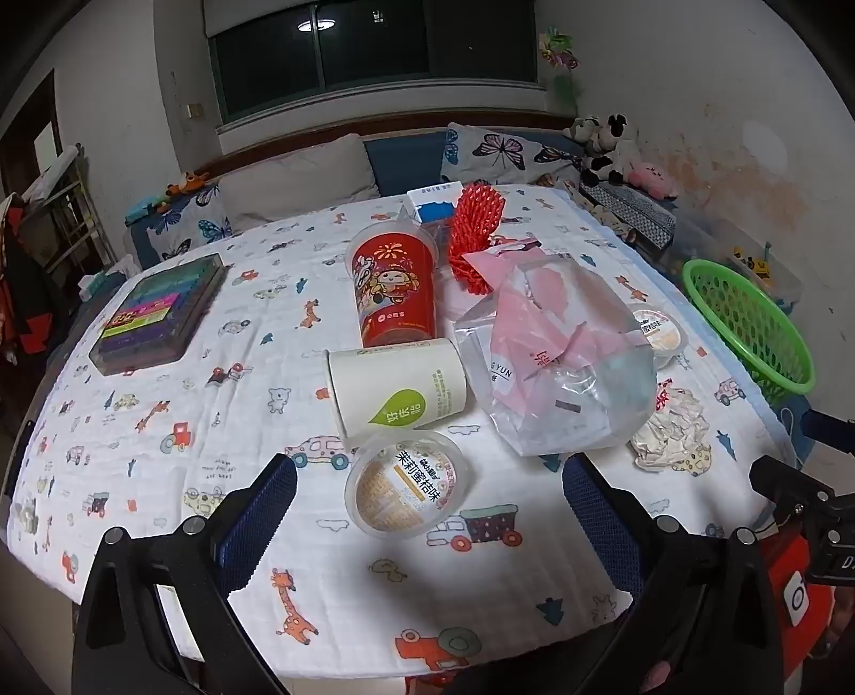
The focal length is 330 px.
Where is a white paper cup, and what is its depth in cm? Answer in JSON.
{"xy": [398, 387], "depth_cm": 19.2}
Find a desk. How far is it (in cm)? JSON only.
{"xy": [160, 374], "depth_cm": 30.1}
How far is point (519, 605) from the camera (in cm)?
14.2
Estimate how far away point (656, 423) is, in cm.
16.8
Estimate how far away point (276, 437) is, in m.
0.233
